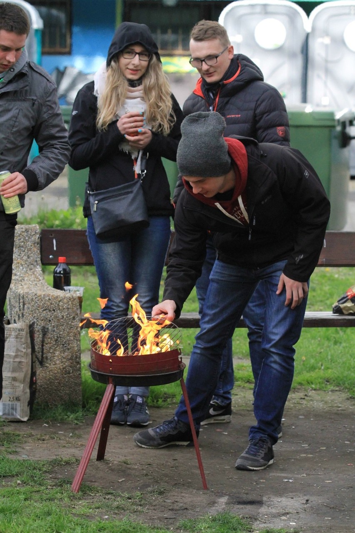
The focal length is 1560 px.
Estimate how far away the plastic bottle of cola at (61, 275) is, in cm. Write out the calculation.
Edges: (62, 256), (61, 290)
True size: about 22.8 cm
Apparent size = sqrt((62 - 61)^2 + (290 - 256)^2) = 34 px
Depth = focal length * true size / apparent size = 1560 * 22.8 / 34 = 1046.1 cm
